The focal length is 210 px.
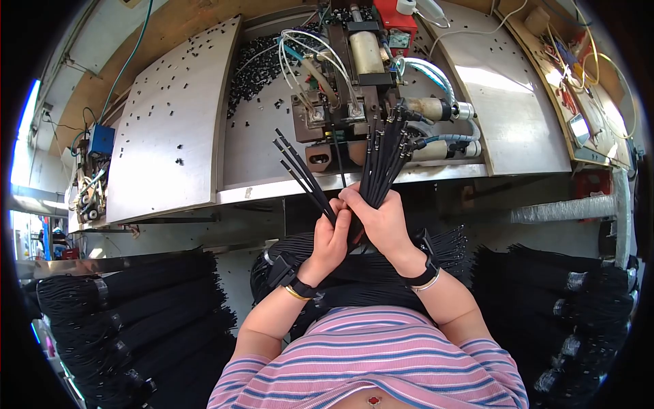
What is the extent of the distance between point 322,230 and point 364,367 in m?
0.200

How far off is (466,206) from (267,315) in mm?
1070

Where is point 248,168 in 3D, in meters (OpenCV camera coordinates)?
(-0.189, -0.092, 0.440)

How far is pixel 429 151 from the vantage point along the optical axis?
0.279 meters

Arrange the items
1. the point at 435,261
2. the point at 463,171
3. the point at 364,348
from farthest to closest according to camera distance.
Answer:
the point at 463,171 → the point at 435,261 → the point at 364,348

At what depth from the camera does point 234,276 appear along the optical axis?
109.3 centimetres

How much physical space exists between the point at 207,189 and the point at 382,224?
0.307 meters

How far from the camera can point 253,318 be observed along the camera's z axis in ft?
1.130

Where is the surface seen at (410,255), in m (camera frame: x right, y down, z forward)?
(0.109, 0.065, 0.273)

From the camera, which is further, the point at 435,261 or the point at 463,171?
the point at 463,171

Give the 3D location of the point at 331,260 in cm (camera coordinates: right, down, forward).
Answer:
(-0.1, 7.9, 31.6)

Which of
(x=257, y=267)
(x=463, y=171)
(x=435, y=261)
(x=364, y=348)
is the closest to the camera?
(x=364, y=348)

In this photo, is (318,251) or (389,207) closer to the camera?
(389,207)

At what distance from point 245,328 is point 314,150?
35.6cm

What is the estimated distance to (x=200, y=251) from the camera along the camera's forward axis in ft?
2.476

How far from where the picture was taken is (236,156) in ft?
1.456

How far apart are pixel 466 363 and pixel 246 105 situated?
66.2 cm

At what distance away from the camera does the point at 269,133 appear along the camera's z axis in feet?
1.474

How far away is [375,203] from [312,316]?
32.2 cm

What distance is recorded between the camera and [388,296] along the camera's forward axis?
1.301ft

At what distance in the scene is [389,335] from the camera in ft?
0.755

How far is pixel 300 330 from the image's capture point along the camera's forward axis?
1.482ft
